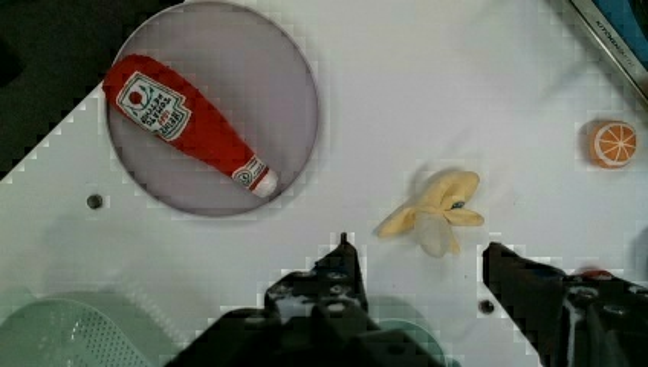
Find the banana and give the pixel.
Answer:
(436, 210)

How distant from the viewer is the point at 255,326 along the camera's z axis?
102 millimetres

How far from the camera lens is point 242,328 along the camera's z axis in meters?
0.10

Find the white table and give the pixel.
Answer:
(427, 84)

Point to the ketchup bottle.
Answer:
[184, 121]

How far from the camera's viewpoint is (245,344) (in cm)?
9.5
